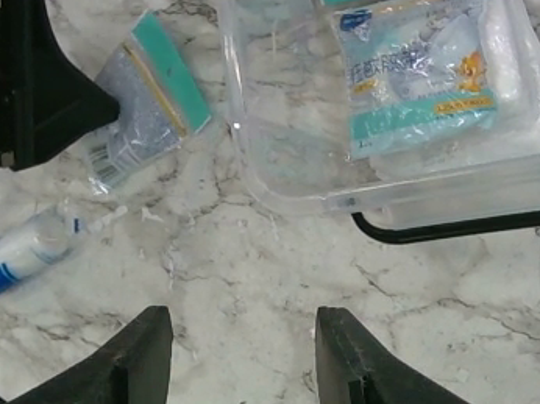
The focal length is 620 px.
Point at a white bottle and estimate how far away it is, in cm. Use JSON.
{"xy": [44, 239], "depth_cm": 39.7}
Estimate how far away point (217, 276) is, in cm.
37.3
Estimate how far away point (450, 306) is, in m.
0.317
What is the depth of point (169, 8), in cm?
37.9
